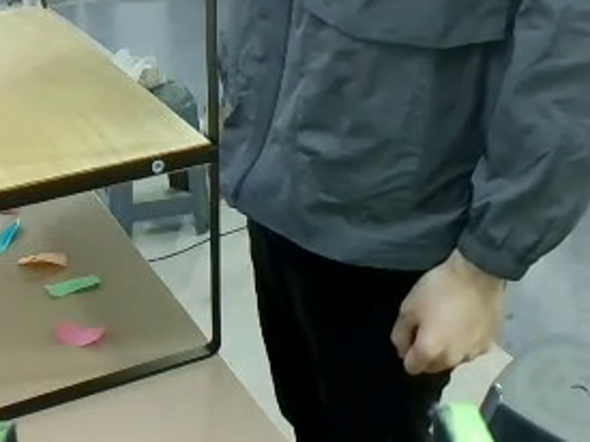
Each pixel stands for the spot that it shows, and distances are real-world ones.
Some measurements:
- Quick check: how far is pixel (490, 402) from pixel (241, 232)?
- 135.8 cm
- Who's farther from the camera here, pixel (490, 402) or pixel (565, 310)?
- Pixel (565, 310)
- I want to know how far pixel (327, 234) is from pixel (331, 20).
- 18.6 cm
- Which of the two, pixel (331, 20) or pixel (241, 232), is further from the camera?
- Pixel (241, 232)
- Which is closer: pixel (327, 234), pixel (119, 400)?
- Pixel (119, 400)
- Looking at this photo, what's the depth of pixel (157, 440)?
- 46.0 cm
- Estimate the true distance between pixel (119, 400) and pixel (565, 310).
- 168.7 cm
